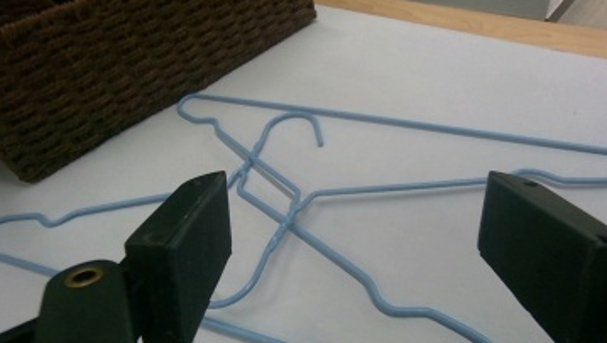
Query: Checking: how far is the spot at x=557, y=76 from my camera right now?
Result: roughly 308 mm
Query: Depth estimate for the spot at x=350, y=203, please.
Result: roughly 256 mm
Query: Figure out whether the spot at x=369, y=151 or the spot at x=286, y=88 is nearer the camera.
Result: the spot at x=369, y=151
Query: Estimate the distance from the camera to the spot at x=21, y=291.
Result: roughly 260 mm
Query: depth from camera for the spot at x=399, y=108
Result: roughly 321 mm
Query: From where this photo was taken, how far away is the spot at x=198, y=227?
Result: roughly 78 mm
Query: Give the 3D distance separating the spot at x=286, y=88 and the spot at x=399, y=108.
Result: roughly 121 mm
